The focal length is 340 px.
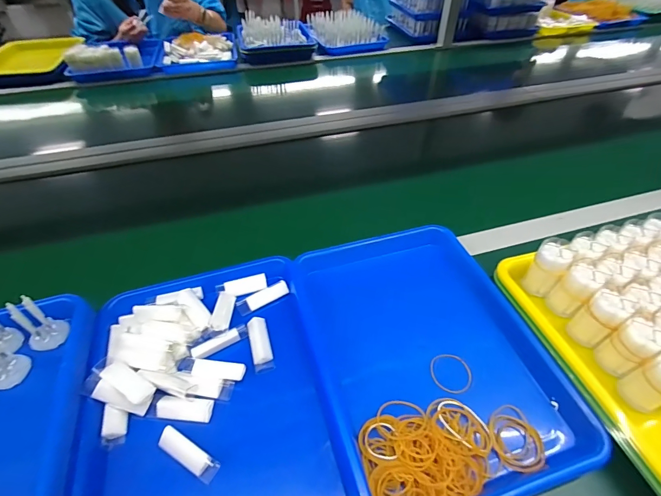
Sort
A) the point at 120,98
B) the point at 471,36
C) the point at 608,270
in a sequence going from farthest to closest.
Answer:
the point at 471,36 → the point at 120,98 → the point at 608,270

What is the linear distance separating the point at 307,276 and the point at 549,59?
2.095 meters

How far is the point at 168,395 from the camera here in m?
0.367

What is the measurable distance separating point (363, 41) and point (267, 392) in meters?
1.251

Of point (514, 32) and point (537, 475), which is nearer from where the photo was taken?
point (537, 475)

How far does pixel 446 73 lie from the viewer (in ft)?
4.375

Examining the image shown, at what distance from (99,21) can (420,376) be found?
155.2cm

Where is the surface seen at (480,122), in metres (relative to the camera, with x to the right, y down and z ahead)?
(0.874, -0.735, 2.005)

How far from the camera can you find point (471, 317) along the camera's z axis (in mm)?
426

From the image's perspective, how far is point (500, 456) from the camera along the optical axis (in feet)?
1.104

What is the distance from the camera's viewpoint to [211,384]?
0.376 meters

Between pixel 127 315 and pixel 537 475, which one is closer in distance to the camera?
pixel 537 475

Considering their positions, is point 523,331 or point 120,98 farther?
point 120,98

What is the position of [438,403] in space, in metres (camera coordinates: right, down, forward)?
(0.115, 0.165, 0.365)

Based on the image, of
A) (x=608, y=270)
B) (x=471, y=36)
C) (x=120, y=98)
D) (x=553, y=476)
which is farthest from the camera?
(x=471, y=36)

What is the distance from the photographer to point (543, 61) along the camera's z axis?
183.2 centimetres

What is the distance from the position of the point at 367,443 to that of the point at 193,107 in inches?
52.75

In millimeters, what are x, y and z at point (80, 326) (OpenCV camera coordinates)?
(-287, 91, 395)

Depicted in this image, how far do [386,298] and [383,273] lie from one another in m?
0.035

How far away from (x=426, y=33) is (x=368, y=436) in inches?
55.79

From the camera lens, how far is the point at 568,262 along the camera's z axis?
40.7cm

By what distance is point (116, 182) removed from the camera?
170.7 cm

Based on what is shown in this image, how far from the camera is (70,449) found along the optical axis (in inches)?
12.66
